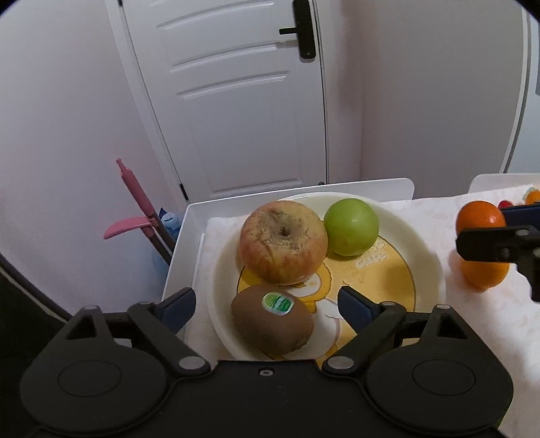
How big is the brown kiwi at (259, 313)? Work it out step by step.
Physical size ≈ 6.1 cm
Edge pixels: (233, 297), (307, 342)
Apparent size = √((307 - 233)² + (342 - 297)²) = 87 px
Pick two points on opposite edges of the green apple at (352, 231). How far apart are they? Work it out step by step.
Physical size ≈ 5.4 cm
Edge pixels: (346, 198), (358, 256)
Apparent size = √((358 - 346)² + (256 - 198)²) = 59 px
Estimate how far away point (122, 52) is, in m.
0.71
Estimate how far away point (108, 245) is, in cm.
70.6
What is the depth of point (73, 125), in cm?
53.4
